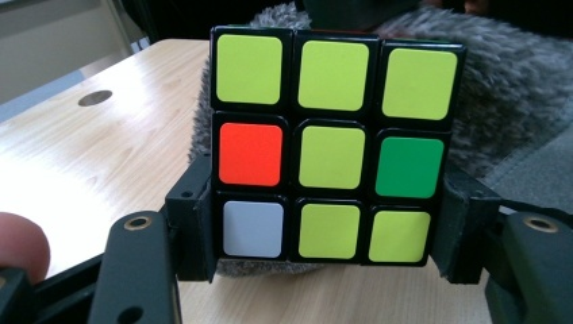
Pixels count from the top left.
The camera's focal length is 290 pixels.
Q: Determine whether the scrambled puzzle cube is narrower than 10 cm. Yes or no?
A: Yes
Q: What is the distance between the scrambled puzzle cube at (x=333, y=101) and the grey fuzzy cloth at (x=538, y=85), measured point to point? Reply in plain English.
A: Estimated: 9.5 cm.
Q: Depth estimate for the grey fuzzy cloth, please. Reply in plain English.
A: 11.4 cm or so.
